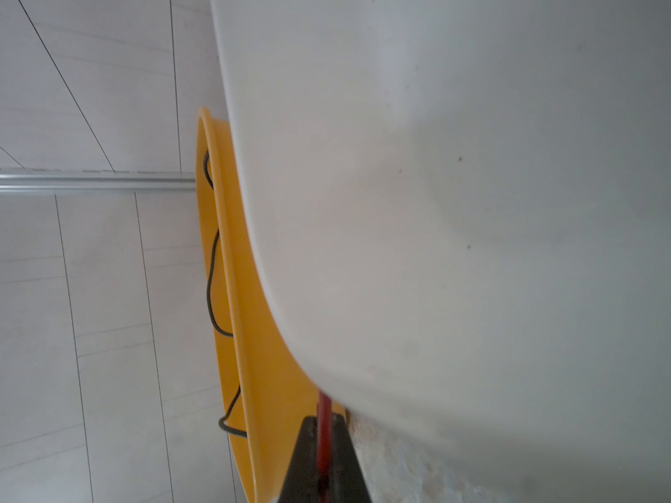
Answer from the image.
In terms of depth, which comes first from the camera: the surface at column 235, row 278 or the surface at column 192, row 317?
the surface at column 235, row 278

Give me the range from the camera to the surface at column 578, row 129.
about 6.8 cm

Is the distance from the camera to the surface at column 133, row 105 greater than the distance to the surface at column 170, row 302? Reply YES or NO.
NO

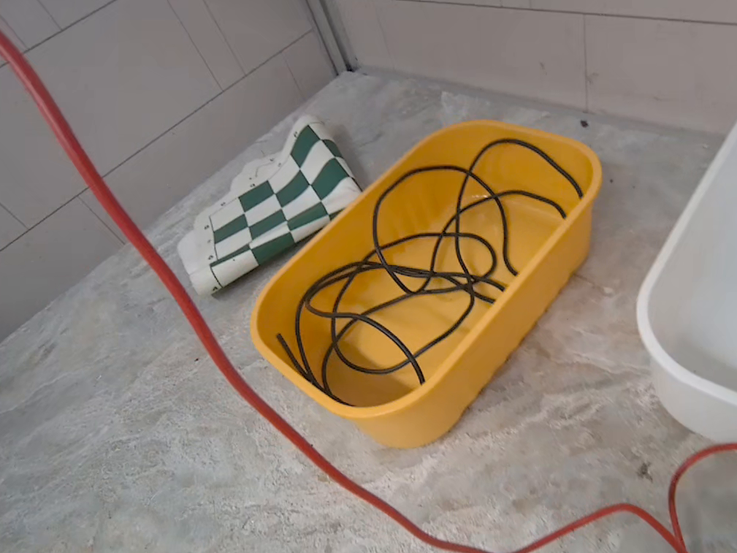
In terms of depth, which comes first from the camera: the surface at column 332, row 234 or the surface at column 107, row 380?
the surface at column 332, row 234

Give me the range from the camera to the surface at column 191, row 441.
about 39.2 cm

Is the distance from the camera to the surface at column 60, row 193 greater than the distance to the surface at column 620, row 193? Reply YES or NO.
YES

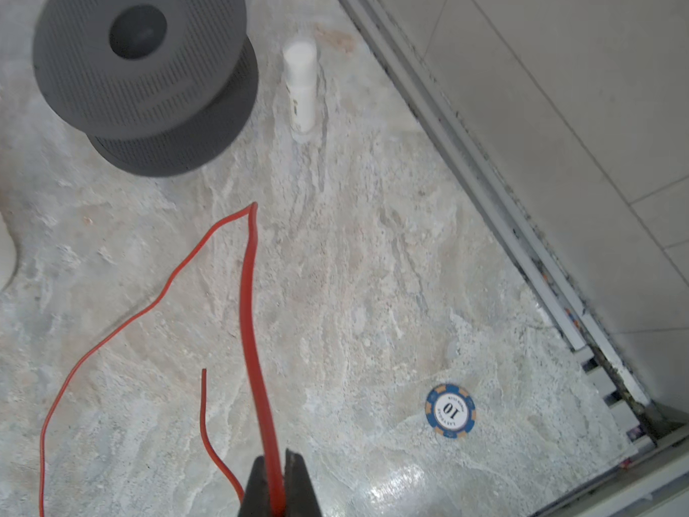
Give me the range from the camera to the surface at column 341, row 73.
about 36.9 cm

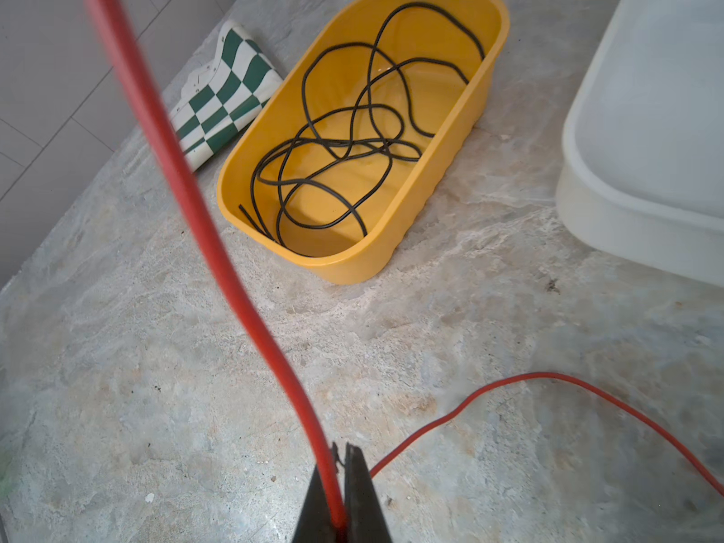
Give me the range from the camera to the surface at column 553, row 447.
about 18.2 cm

